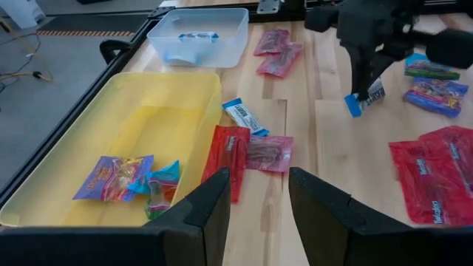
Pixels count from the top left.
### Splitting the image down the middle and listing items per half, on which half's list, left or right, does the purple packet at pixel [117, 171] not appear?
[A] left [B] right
B

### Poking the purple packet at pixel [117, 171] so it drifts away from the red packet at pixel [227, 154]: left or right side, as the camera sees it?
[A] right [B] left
A

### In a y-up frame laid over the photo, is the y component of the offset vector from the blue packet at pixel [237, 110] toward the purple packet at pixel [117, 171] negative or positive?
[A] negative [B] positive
A

